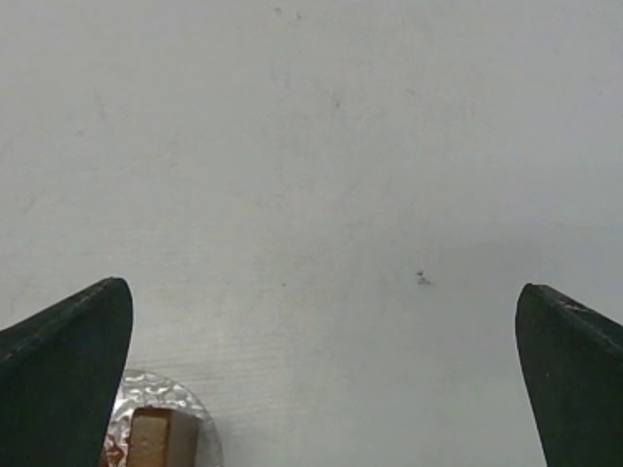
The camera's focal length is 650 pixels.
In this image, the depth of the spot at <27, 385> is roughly 10.0 centimeters.
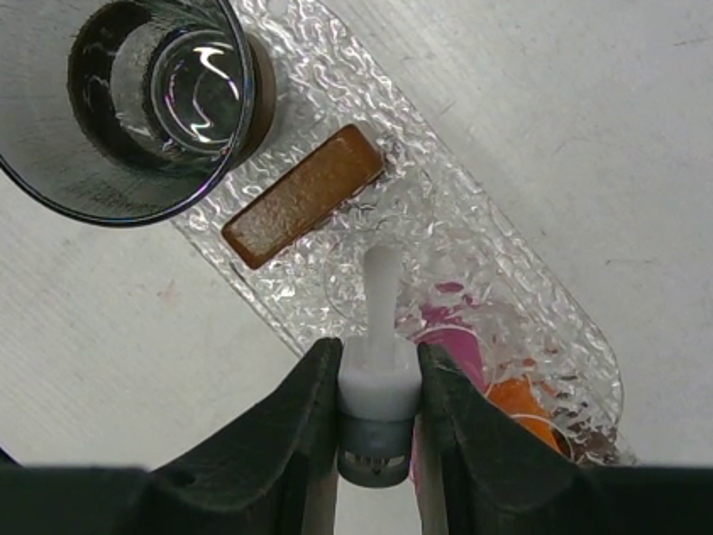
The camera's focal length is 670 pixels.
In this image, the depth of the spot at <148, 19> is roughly 24.5 centimeters.
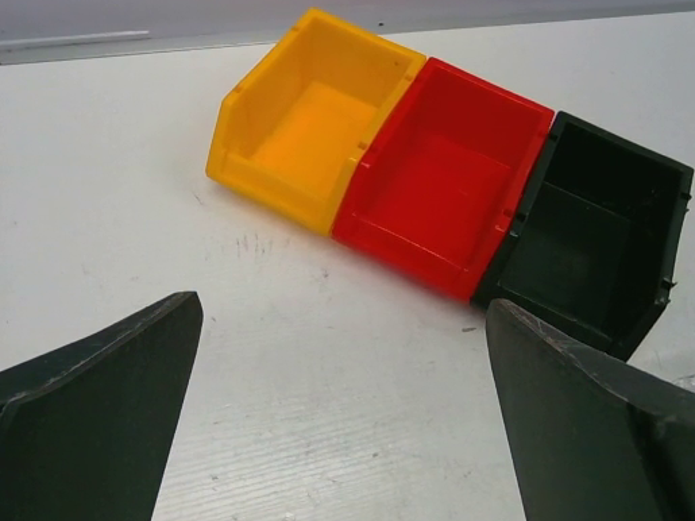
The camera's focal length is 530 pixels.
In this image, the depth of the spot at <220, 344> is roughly 40.7 centimeters.
